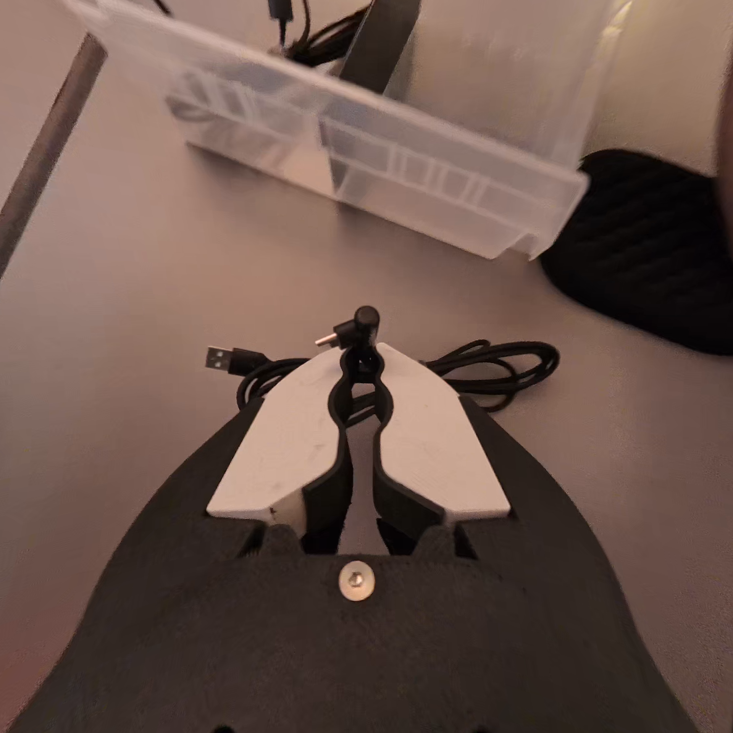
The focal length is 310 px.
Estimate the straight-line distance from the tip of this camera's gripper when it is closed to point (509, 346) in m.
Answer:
0.10

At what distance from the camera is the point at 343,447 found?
0.08m

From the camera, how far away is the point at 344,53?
0.785 ft

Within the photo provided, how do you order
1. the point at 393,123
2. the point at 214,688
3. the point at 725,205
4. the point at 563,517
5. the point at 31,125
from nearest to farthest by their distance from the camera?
the point at 214,688 < the point at 563,517 < the point at 393,123 < the point at 725,205 < the point at 31,125

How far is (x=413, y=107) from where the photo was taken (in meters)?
0.26

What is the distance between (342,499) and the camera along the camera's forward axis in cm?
7.8

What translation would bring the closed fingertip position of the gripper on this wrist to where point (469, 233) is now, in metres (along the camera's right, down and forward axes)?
(0.073, -0.085, 0.074)

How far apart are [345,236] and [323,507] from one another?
21.6cm

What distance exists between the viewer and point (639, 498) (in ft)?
0.72

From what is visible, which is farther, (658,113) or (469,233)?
(658,113)

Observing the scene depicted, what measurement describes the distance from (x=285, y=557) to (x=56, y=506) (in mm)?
260

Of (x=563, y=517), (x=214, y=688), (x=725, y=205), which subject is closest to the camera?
(x=214, y=688)

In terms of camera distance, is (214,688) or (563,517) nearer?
(214,688)

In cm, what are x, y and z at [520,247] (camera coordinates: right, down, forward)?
(10.5, -8.1, 21.1)

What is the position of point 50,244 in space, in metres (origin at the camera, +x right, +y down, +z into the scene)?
(-0.240, -0.093, 0.234)

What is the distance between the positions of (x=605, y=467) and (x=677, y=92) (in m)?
0.32

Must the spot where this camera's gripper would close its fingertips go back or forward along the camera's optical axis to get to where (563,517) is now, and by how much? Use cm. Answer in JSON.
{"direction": "back", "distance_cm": 8.1}

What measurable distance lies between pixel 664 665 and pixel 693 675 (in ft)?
0.07

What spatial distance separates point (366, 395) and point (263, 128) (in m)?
0.18

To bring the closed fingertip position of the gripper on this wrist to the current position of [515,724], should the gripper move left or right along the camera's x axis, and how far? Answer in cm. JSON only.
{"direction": "right", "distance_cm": 1.8}

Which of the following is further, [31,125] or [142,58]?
[31,125]

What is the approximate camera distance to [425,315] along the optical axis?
233 millimetres

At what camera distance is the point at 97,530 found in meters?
0.21

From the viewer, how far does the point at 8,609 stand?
0.20 m

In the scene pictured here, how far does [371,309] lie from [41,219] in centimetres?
30.0

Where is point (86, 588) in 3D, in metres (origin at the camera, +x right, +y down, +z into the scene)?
(-0.185, 0.147, 0.203)

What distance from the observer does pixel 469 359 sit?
0.19 metres
